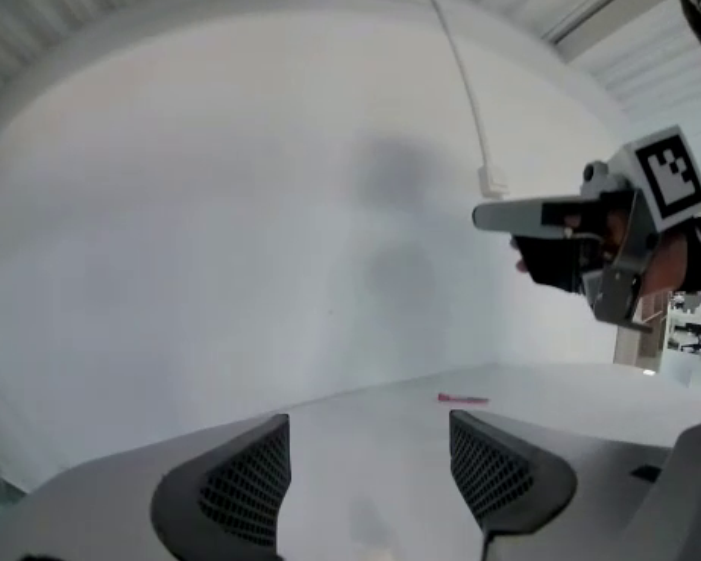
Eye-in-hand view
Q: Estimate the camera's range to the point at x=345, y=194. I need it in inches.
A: Roughly 21.9 inches.
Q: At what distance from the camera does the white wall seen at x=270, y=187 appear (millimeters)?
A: Roughly 532 millimeters from the viewpoint.
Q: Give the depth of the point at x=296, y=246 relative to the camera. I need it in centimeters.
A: Somewhere near 53.9 centimeters.
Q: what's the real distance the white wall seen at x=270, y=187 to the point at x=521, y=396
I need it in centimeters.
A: It's about 78.0 centimeters.
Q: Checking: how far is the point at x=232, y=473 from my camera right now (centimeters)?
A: It's roughly 4.6 centimeters from the lens.
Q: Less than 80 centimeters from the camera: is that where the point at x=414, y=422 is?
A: Yes
